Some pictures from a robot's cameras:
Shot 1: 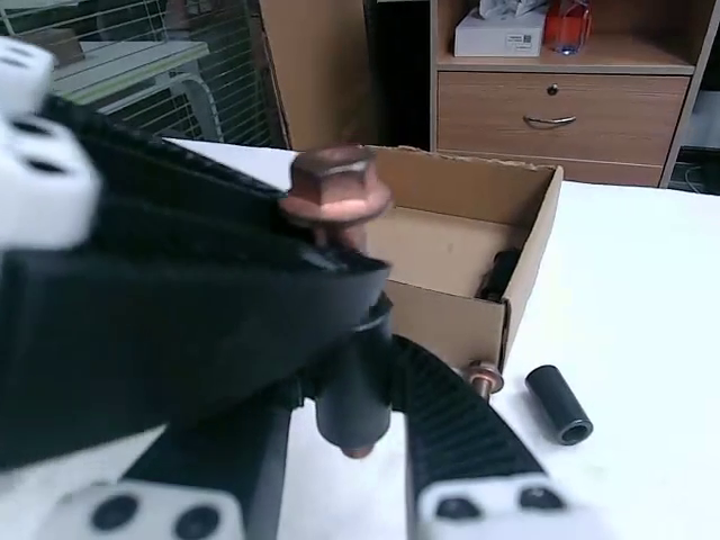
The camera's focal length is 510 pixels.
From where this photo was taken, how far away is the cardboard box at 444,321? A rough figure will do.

approximately 26 cm

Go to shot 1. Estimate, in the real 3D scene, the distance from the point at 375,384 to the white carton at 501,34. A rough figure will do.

approximately 114 cm

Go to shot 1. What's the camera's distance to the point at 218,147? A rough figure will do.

approximately 57 cm

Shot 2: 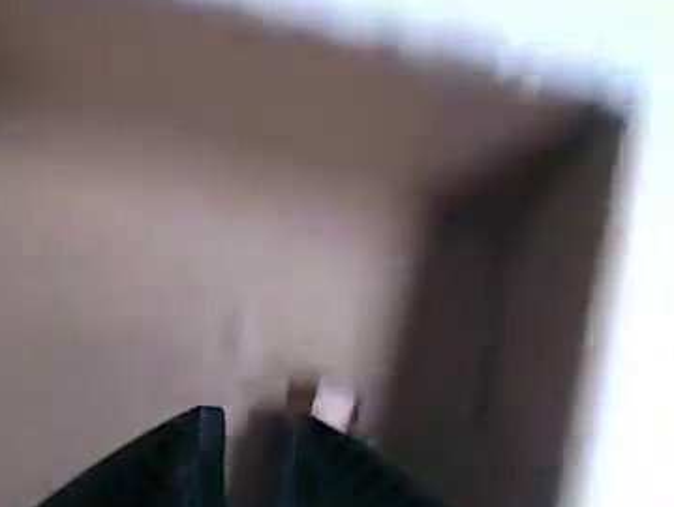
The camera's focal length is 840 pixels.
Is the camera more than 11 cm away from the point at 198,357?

yes

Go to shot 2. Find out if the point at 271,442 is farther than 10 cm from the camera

yes

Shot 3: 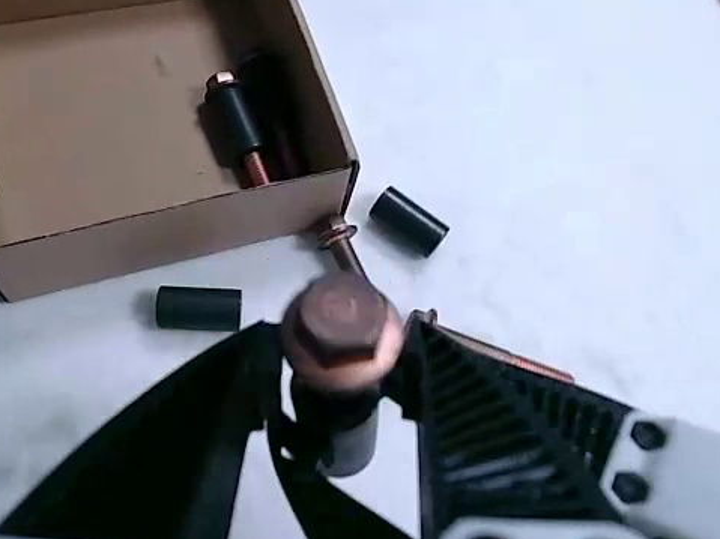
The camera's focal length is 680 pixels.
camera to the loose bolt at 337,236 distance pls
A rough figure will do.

approximately 30 cm

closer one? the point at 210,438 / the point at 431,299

the point at 210,438

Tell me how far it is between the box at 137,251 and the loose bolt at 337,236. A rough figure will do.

approximately 9 cm

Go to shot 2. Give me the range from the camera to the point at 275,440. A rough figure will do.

approximately 18 cm

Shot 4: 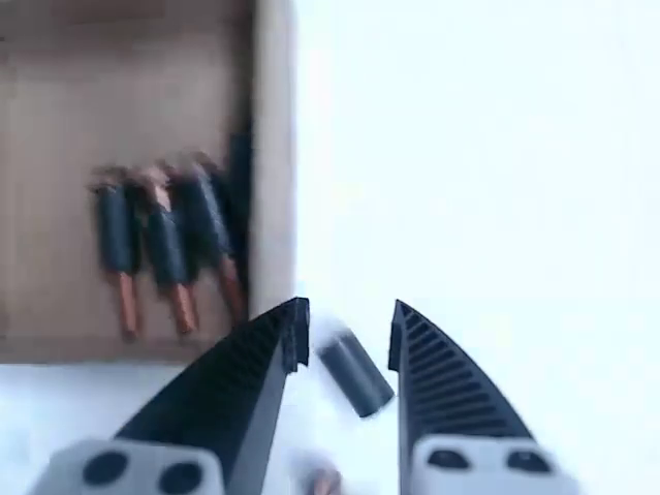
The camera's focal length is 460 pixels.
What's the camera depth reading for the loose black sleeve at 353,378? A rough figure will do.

approximately 19 cm

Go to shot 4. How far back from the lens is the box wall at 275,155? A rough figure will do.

approximately 18 cm

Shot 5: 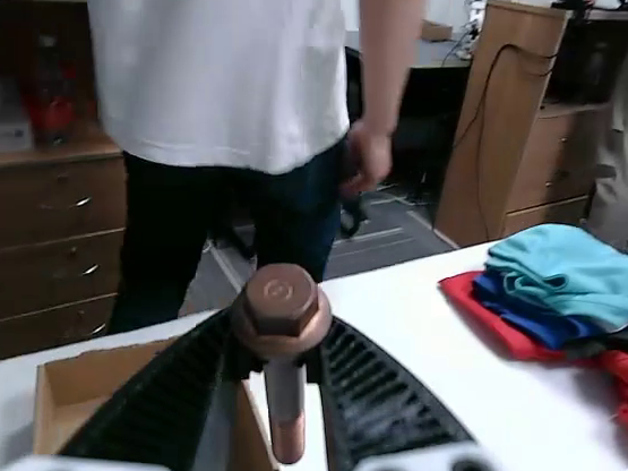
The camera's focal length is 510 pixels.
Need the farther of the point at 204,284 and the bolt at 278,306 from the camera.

the point at 204,284

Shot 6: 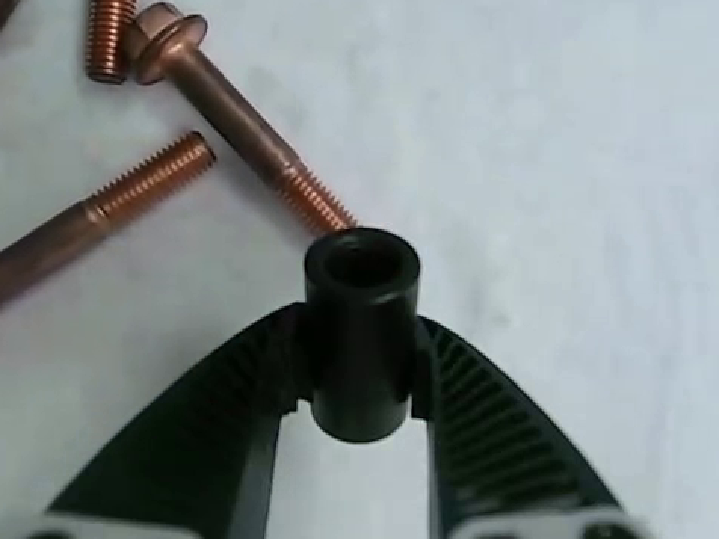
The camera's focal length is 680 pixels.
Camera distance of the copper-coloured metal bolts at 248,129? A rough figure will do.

approximately 15 cm

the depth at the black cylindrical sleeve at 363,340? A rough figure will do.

approximately 12 cm

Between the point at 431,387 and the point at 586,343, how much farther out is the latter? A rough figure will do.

approximately 5 cm

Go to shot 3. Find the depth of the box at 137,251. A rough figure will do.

approximately 28 cm

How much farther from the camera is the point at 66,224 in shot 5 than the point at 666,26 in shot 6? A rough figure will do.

101 cm

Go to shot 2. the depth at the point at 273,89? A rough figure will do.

approximately 18 cm

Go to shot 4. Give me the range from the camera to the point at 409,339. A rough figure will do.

approximately 12 cm

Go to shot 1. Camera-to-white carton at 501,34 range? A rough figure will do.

approximately 109 cm

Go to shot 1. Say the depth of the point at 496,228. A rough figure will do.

approximately 38 cm

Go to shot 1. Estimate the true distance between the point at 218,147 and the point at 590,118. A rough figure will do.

approximately 84 cm

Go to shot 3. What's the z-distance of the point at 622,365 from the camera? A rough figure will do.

approximately 31 cm

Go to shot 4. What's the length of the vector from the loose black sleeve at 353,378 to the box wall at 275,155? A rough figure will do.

approximately 9 cm

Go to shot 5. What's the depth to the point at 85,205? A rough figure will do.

approximately 117 cm

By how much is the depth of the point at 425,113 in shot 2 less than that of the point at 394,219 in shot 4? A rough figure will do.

3 cm

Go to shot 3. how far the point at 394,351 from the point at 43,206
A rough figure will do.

approximately 23 cm

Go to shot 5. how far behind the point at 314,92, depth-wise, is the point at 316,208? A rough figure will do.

approximately 12 cm

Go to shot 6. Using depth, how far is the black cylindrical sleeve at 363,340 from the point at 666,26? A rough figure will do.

approximately 12 cm

